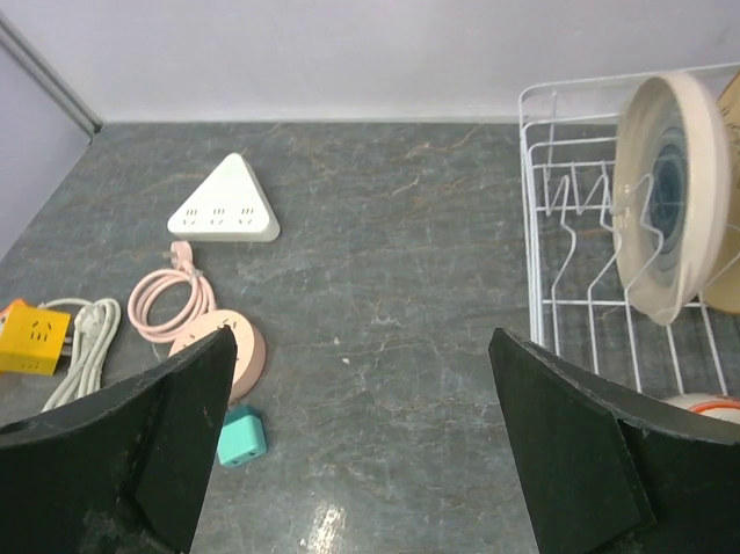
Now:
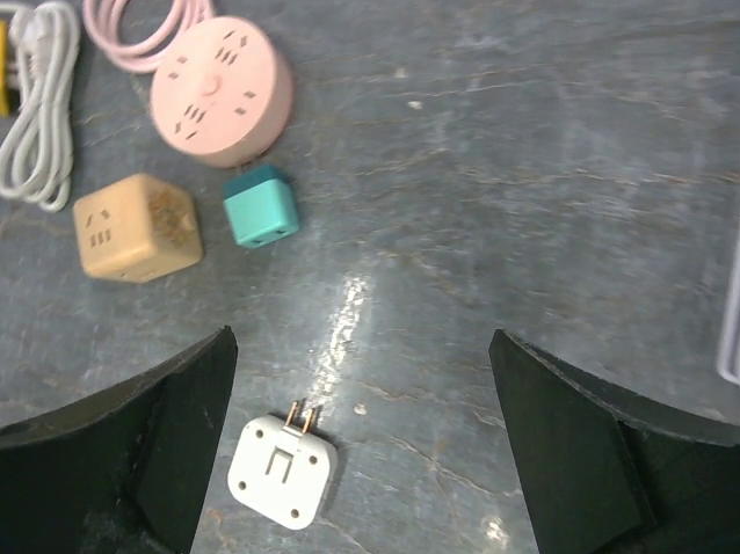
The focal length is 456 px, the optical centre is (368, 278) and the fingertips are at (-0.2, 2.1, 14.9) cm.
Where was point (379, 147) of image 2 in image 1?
[323, 389]
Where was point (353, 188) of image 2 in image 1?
[305, 418]
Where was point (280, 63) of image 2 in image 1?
[258, 336]
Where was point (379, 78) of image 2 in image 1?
[322, 344]
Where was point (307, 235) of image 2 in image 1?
[272, 455]
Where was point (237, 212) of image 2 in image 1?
[221, 440]
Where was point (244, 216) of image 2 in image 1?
[226, 443]
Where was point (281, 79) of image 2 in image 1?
[258, 346]
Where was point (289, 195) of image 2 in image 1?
[260, 425]
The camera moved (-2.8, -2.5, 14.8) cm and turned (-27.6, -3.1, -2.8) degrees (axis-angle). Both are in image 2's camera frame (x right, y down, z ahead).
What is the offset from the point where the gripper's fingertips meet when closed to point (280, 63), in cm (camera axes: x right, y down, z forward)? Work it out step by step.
In image 1: (258, 336)
Lens distortion: too large to triangulate
Depth by eye ~ 30.7 cm
Right of the camera = (x - centre x) * depth / focal length = (280 - 368) * 30.7 / 456 = -5.9 cm
Down from the camera = (y - centre y) * depth / focal length = (63 - 278) * 30.7 / 456 = -14.5 cm
Offset = (right, down, depth) - fingertips = (-5.9, -14.5, 30.7) - (-0.2, 2.1, 14.9) = (-5.7, -16.6, 15.8) cm
Between the fingers? no
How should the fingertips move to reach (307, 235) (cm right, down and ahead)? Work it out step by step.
In image 1: (272, 455)
Lens distortion: small, but there's too little parallax to triangulate reliably
Depth by eye ~ 31.4 cm
Right of the camera = (x - centre x) * depth / focal length = (307 - 368) * 31.4 / 456 = -4.2 cm
Down from the camera = (y - centre y) * depth / focal length = (235 - 278) * 31.4 / 456 = -3.0 cm
Offset = (right, down, depth) - fingertips = (-4.2, -3.0, 31.4) - (-0.2, 2.1, 14.9) = (-4.0, -5.1, 16.5) cm
Between the fingers? no
